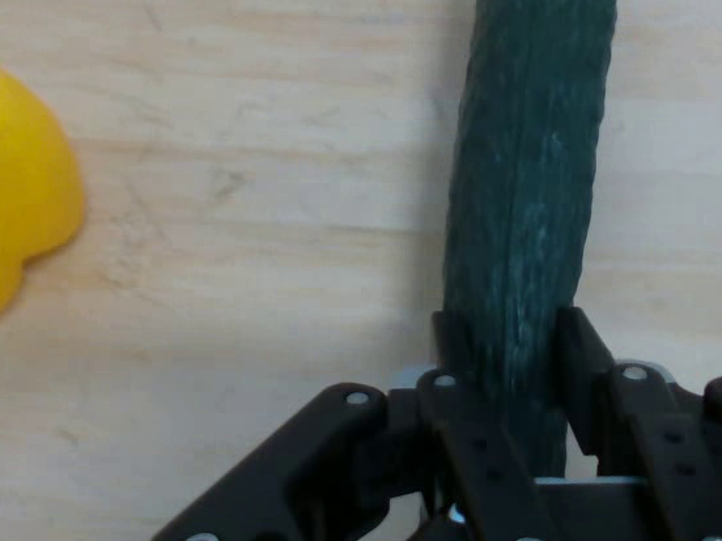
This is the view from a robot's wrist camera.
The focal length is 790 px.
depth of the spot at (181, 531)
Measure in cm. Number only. 10.8
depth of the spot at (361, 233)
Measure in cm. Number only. 24.8
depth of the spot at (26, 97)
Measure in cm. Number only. 21.5
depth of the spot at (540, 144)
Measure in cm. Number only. 19.1
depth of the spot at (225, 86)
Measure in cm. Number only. 26.3
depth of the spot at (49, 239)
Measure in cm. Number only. 23.9
